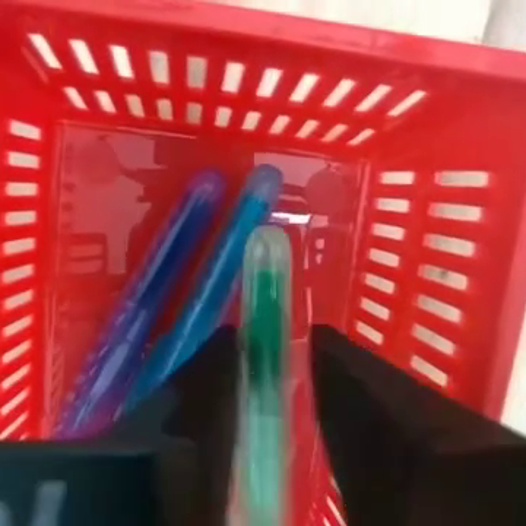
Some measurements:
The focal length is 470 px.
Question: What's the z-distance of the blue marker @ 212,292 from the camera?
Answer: 12.8 cm

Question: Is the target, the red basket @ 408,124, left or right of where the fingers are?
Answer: right

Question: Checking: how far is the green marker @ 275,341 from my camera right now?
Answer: 10.8 cm

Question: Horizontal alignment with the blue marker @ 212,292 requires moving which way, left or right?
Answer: left

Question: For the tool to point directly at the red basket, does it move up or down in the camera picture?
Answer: up

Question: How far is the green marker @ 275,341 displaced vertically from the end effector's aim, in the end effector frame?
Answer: up: 0.3 cm

